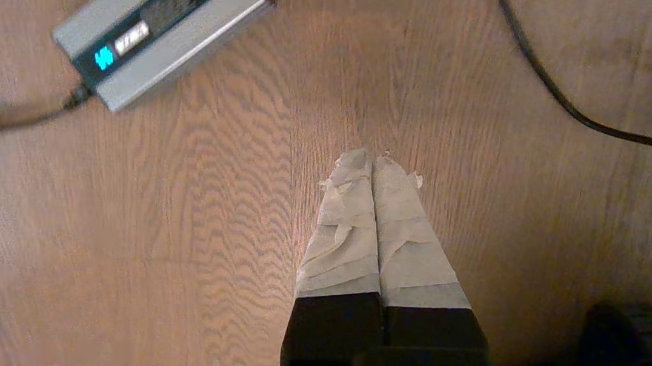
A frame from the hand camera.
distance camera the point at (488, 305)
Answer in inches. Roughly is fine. 22 inches
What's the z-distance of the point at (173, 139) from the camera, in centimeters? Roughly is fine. 52 centimeters
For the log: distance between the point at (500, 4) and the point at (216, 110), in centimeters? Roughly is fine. 37 centimeters
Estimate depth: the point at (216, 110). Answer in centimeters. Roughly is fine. 51 centimeters
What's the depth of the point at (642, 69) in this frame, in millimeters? 468 millimeters
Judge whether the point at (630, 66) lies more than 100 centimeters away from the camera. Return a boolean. false
